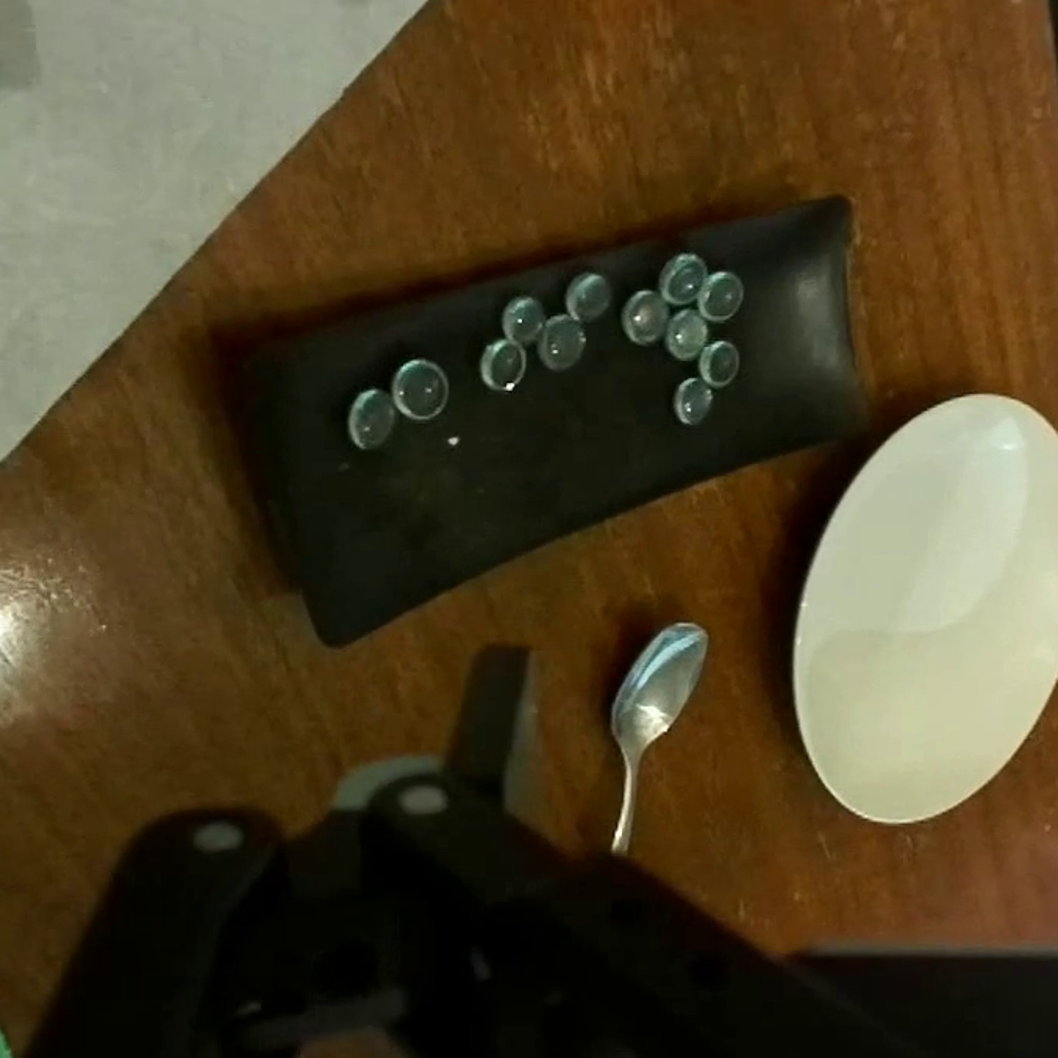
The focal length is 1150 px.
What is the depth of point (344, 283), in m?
0.383
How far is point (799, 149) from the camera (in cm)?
48.4
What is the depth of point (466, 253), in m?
0.406
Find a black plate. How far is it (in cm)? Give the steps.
Location: (549, 455)
Edges: (522, 271), (612, 516)
Span in pixels = √((612 − 522)² + (516 − 271)²) = 261 px
Real span ≈ 10.0 cm
Depth = focal length × real span / span in pixels = 1150 × 10.0 / 261 = 44.1 cm
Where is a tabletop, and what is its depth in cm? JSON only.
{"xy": [142, 625], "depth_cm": 37.0}
